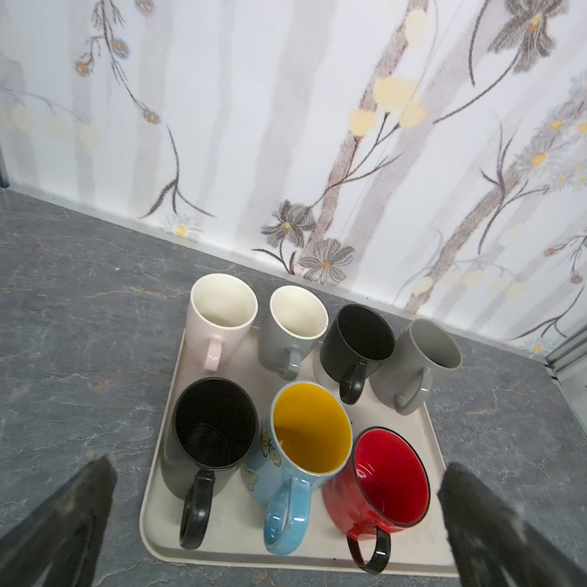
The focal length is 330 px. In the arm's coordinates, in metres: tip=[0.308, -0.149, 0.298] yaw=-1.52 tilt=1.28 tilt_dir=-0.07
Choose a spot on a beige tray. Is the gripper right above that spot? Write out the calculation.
Beige tray: at (161, 549)
Where the gripper would land: below the image
Gap right in the image: about -0.004 m
Gap up in the image: about 0.025 m
Image right, in the arm's axes = (cos(yaw), sin(yaw)) = (cos(-1.52), sin(-1.52)) = (0.051, -0.999)
Image up, in the arm's axes = (-sin(yaw), cos(yaw)) = (0.999, 0.051)
Move = gap right * image right + gap up * image up = -0.004 * (0.051, -0.999) + 0.025 * (0.999, 0.051) = (0.025, 0.005) m
Goal = tip + move = (0.308, -0.149) + (0.025, 0.005) = (0.333, -0.144) m
Length of the move = sqrt(0.025^2 + 0.005^2) = 0.025 m
Lined up (within 0.02 m)? 0.025 >= 0.02, so no
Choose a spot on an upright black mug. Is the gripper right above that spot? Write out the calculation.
Upright black mug: at (214, 431)
Where the gripper would land: below the image
Gap right in the image: about 0.031 m
Gap up in the image: about 0.127 m
Image right, in the arm's axes = (cos(yaw), sin(yaw)) = (cos(-1.52), sin(-1.52)) = (0.051, -0.999)
Image up, in the arm's axes = (-sin(yaw), cos(yaw)) = (0.999, 0.051)
Move = gap right * image right + gap up * image up = 0.031 * (0.051, -0.999) + 0.127 * (0.999, 0.051) = (0.128, -0.024) m
Goal = tip + move = (0.308, -0.149) + (0.128, -0.024) = (0.436, -0.173) m
Length of the move = sqrt(0.128^2 + (-0.024)^2) = 0.130 m
Lined up (within 0.02 m)? 0.130 >= 0.02, so no
